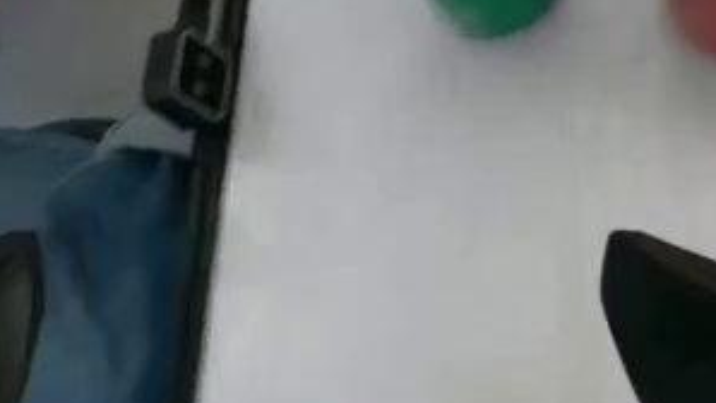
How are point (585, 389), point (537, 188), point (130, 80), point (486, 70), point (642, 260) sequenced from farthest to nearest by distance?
point (130, 80) → point (486, 70) → point (537, 188) → point (585, 389) → point (642, 260)

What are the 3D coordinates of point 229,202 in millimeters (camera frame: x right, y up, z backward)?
(-75, 0, -443)

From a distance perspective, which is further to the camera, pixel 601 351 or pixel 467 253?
pixel 467 253

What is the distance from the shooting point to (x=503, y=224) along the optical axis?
370 millimetres

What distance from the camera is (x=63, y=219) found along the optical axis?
0.47 metres

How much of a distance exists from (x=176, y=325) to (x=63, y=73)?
5.384 feet

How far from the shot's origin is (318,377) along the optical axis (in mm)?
387

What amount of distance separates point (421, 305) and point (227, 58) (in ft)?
0.64

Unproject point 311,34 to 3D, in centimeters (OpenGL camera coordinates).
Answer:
(-2.9, 9.9, -45.5)

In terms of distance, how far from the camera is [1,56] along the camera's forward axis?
205.2 centimetres

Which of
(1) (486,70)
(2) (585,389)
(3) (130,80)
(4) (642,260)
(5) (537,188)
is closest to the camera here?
(4) (642,260)

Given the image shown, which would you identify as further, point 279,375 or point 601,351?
point 279,375

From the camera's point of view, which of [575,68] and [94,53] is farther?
[94,53]

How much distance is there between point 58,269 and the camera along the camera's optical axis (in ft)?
1.50

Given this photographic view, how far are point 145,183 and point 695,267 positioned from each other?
1.337ft

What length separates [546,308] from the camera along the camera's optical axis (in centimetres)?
35.1

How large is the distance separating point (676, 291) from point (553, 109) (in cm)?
28.9

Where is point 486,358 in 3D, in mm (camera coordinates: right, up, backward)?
(54, -68, -356)

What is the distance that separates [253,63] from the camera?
1.537 feet

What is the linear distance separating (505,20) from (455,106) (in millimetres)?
50

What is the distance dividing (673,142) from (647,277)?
266mm

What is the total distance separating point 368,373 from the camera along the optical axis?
0.38m

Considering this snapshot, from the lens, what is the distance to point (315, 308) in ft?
1.31
